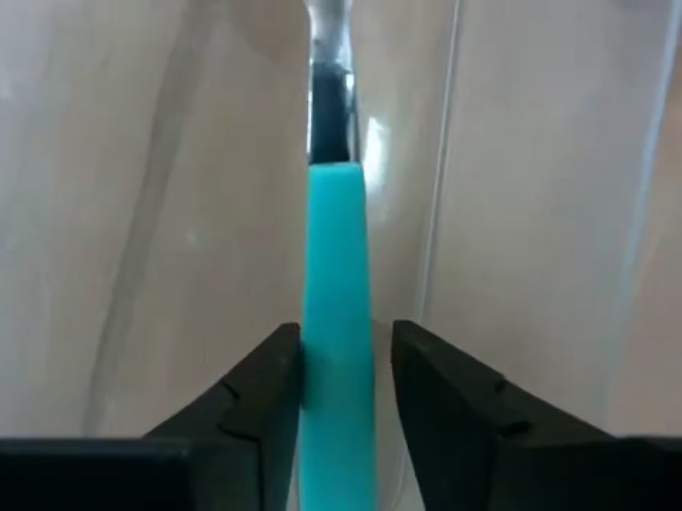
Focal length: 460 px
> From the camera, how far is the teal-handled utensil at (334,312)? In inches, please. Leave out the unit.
3.8
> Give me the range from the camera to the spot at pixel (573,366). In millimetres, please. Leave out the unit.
137
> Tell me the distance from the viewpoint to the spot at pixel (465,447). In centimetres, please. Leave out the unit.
7.0
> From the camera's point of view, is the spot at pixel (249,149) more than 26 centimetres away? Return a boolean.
false
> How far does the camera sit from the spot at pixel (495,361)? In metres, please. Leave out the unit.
0.132
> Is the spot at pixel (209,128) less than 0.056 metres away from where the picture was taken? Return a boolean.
false
